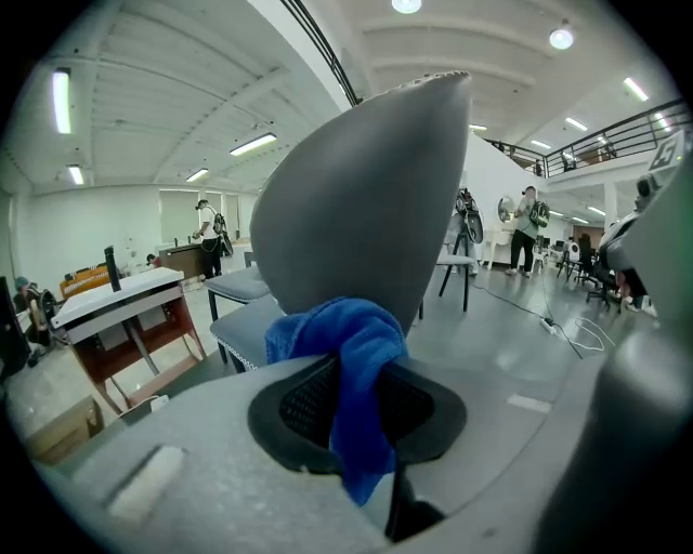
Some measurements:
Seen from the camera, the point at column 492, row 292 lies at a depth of 1.55 metres.
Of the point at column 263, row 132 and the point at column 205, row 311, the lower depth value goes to the point at column 205, row 311.
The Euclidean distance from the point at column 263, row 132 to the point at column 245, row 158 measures 1.38 metres.
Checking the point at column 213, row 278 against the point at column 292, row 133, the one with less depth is the point at column 213, row 278.
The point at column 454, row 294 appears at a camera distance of 1.56 metres.
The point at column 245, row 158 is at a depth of 3.23 metres.
